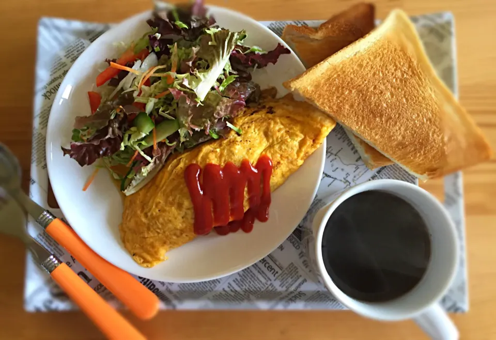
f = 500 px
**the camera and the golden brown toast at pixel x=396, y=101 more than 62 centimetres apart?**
No.

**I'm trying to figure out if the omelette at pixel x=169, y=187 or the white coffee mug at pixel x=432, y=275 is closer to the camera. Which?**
The white coffee mug.

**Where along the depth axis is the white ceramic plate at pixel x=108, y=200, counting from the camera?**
42.6 centimetres.

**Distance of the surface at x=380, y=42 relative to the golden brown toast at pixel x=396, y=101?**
5.2 centimetres.

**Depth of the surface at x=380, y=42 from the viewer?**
41.2 centimetres.

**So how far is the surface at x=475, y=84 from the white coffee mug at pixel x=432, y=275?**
18.1 centimetres.

